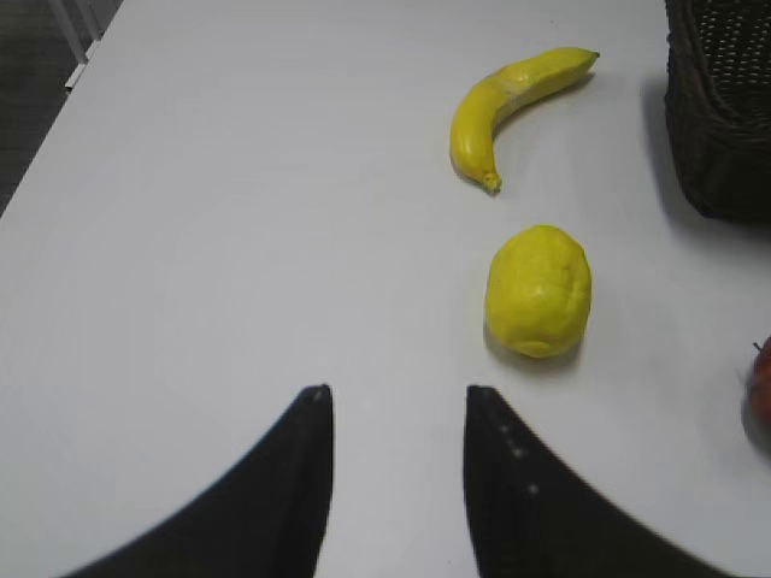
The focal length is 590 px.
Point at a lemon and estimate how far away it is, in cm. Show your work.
Position in the image: (539, 283)
Edges: (538, 225), (538, 357)
Apparent span = 357 - 225 = 132 px
Actual span ≈ 7.8 cm
Distance from the camera = focal length · actual span / apparent span = 590 · 7.8 / 132 = 34.9 cm
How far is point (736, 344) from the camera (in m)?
0.353
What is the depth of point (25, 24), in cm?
220.4
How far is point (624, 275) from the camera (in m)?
0.389
